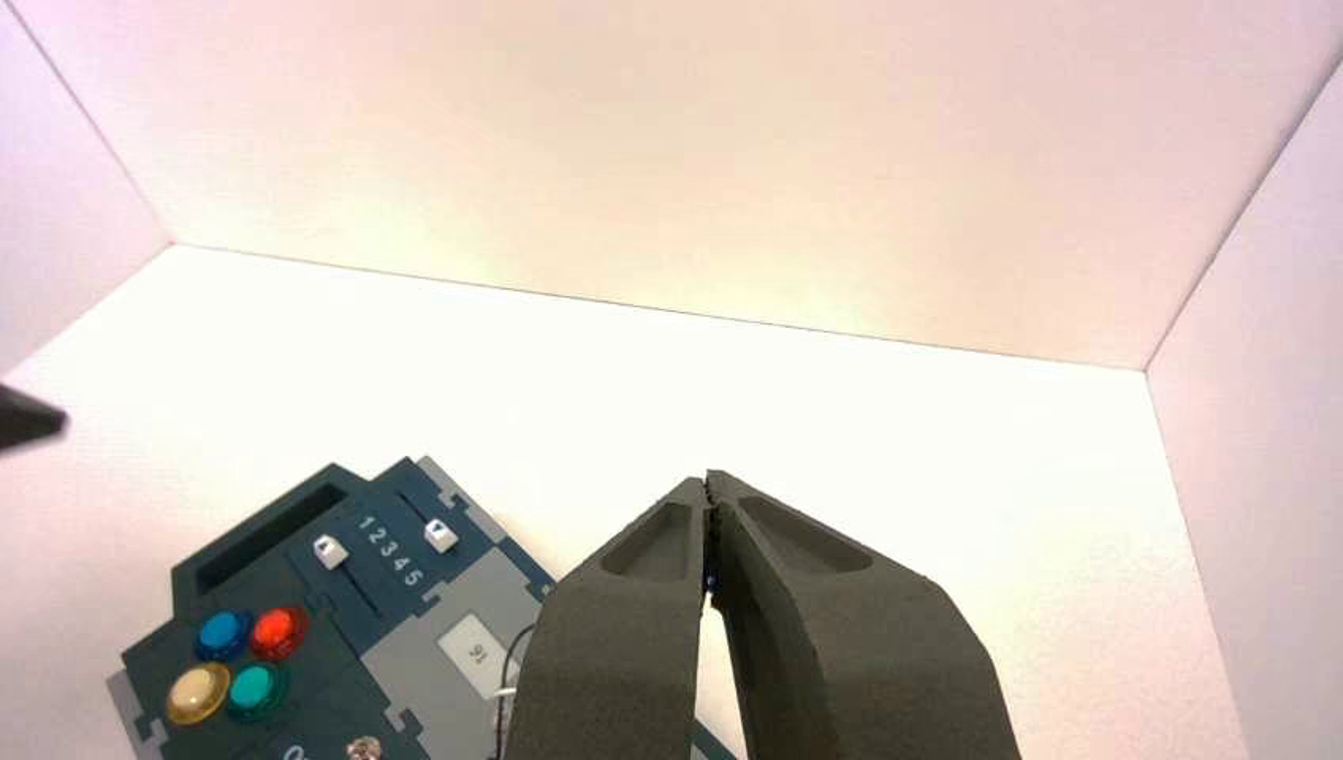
**Question:** Horizontal centring check: should the red button @ (282,626) move left or right, with the camera held still?
**Answer:** Right.

**Question:** In camera-relative terms, what left/right, up/down and forward/back movement carries the red button @ (282,626) to the position of the blue button @ (220,640)?
**Answer:** Left: 1.4 in, down: 0.3 in, back: 0.1 in.

**Question:** Does the red button @ (282,626) have a width smaller than 0.7 in? (Y/N)
**Answer:** N.

